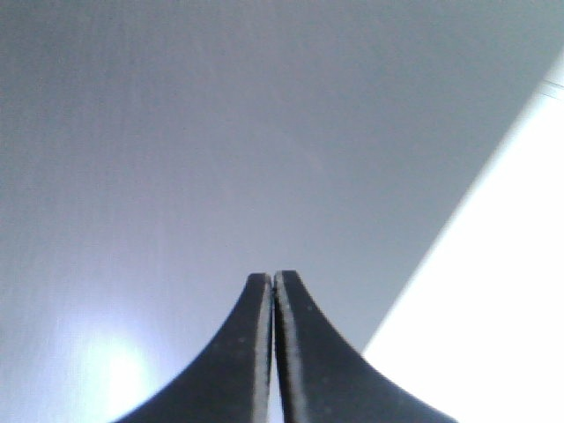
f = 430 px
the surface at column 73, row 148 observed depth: 23.2 cm.
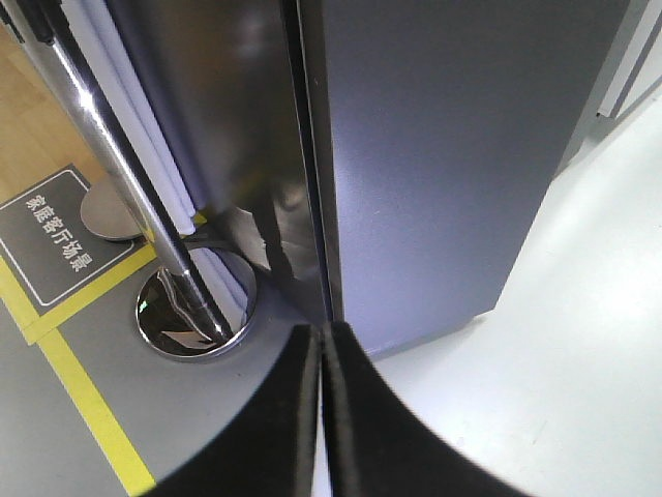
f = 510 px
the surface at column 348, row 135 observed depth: 58.0 cm.
